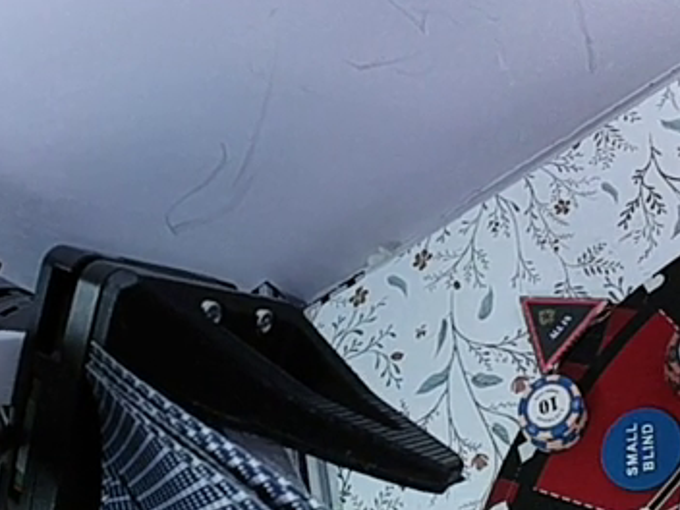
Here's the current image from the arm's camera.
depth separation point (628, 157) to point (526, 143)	11.5 cm.
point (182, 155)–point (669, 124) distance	39.2 cm.
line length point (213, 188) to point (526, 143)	28.2 cm.
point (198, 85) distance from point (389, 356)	25.9 cm.
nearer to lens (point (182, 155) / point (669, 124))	Point (669, 124).
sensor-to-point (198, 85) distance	50.3 cm.
